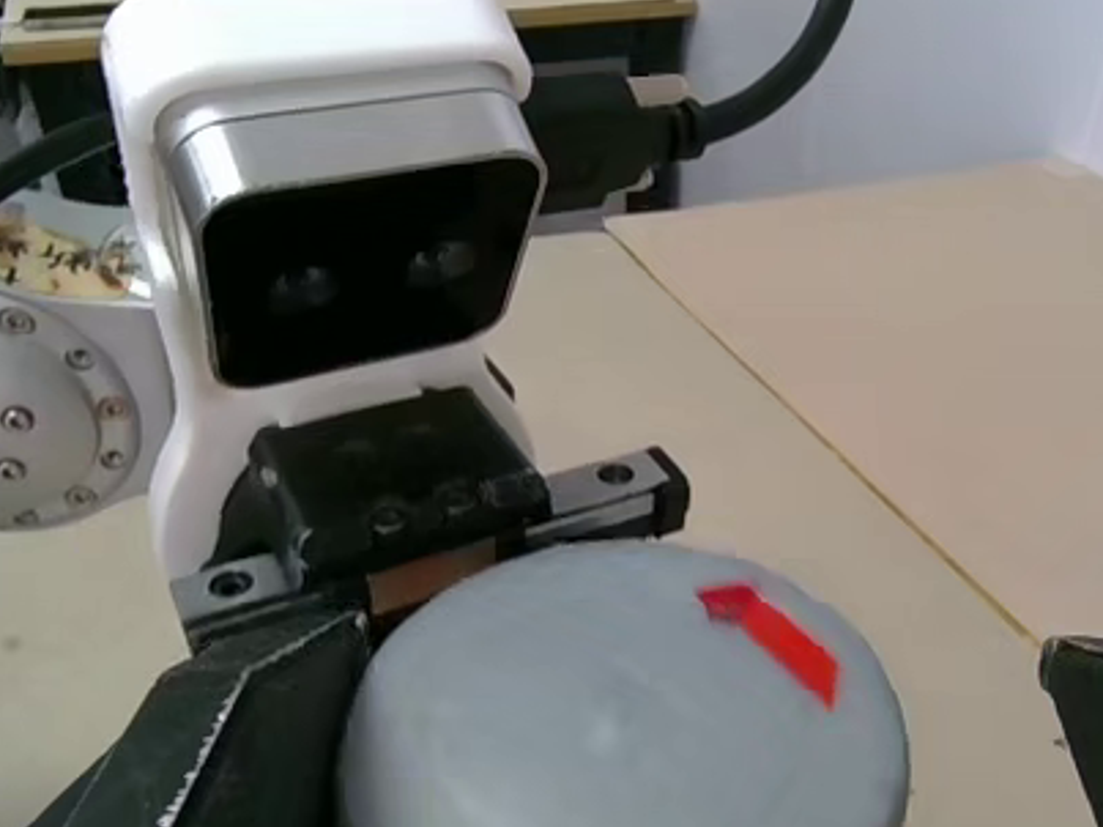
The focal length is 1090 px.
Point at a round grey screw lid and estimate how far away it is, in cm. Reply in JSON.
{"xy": [614, 825], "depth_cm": 8.1}
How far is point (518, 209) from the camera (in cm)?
13.2
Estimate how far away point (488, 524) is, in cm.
14.6
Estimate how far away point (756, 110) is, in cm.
15.8
